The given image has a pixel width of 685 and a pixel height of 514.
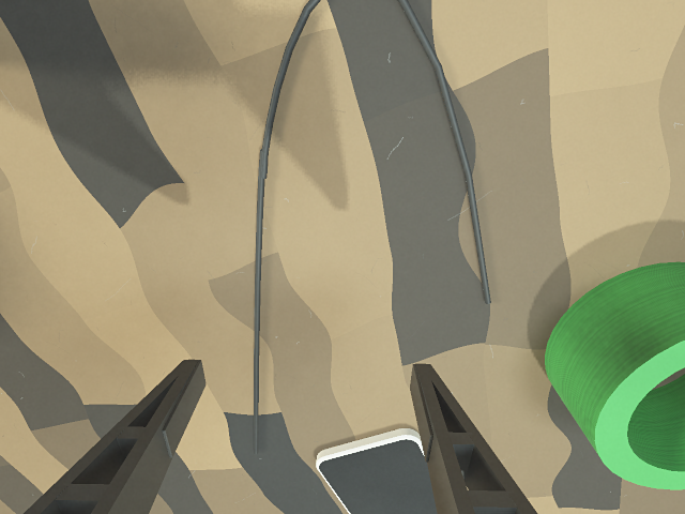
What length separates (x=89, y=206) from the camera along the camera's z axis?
175 millimetres

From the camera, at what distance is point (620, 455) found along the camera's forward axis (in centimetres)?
17.1

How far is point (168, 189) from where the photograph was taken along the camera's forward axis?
6.70 inches

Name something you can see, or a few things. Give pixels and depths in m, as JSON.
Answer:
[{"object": "phone", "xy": [380, 474], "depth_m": 0.244}]

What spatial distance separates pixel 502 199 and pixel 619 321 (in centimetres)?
7.7

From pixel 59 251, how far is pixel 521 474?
12.60 inches

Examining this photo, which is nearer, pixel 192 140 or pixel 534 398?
pixel 192 140

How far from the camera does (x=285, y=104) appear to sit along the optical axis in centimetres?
15.3

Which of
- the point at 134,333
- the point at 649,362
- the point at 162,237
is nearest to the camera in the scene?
the point at 649,362

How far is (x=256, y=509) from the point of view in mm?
279

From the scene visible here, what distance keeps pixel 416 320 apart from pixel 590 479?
18.7 cm

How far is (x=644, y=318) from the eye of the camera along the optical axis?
158 mm

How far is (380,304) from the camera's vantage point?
19.5 centimetres

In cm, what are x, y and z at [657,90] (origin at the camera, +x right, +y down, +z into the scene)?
(12.8, -6.8, 14.7)

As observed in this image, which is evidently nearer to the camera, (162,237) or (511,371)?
(162,237)

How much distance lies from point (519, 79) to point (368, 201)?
0.08m

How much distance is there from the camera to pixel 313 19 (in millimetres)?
140

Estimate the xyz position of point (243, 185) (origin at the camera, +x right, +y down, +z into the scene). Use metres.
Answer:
(-0.046, -0.033, 0.169)
